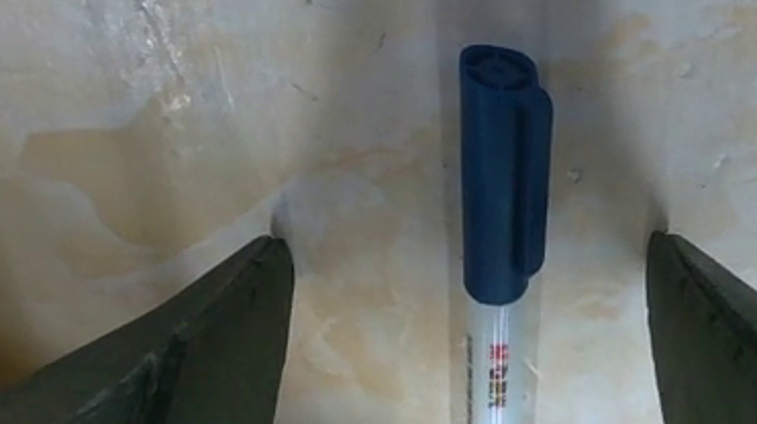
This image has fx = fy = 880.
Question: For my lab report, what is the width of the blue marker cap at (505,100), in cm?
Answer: 1.3cm

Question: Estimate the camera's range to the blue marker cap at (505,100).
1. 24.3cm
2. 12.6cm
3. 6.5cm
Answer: 2

